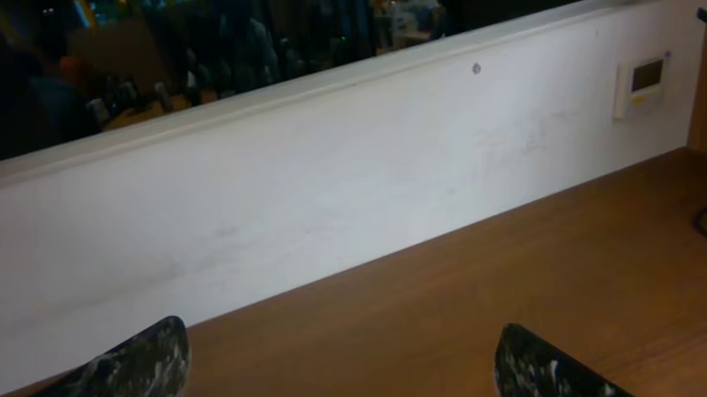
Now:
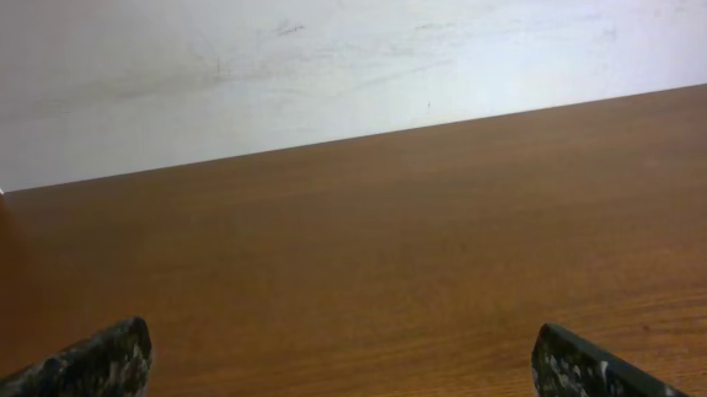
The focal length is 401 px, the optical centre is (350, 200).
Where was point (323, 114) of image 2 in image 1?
[261, 281]
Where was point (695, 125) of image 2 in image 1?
[512, 253]
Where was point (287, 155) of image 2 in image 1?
[237, 318]
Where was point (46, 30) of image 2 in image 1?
[23, 269]
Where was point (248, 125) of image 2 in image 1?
[202, 301]
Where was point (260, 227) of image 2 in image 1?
out of view
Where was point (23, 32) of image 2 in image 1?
[2, 275]
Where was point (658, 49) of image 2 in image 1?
[484, 193]
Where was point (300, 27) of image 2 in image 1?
[235, 228]
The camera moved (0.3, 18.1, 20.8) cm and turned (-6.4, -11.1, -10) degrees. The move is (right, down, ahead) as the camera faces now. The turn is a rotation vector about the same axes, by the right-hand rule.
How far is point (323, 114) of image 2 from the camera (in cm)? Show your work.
In image 1: (261, 281)
Lens distortion: small
Corrected for the turn = (261, 281) rotated by (6.4, 11.1, 10) degrees = (332, 225)
Disparity in y = 225 - 114 = 111 px
Pixels from centre = 225 - 200 = 25 px
Depth = (focal length * move down - pixels from centre * move ahead) / disparity = (401 * 18.1 - 25 * 20.8) / 111 = (7258.1 - 520) / 111 = 6738.1 / 111 = 60.7 cm
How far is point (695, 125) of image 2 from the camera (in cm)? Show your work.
In image 1: (512, 253)
Lens distortion: small
Corrected for the turn = (512, 253) rotated by (6.4, 11.1, 10) degrees = (599, 248)
Disparity in y = 248 - 125 = 123 px
Pixels from centre = 248 - 200 = 48 px
Depth = (focal length * move down - pixels from centre * move ahead) / disparity = (401 * 18.1 - 48 * 20.8) / 123 = (7258.1 - 998.4) / 123 = 6259.7 / 123 = 50.9 cm
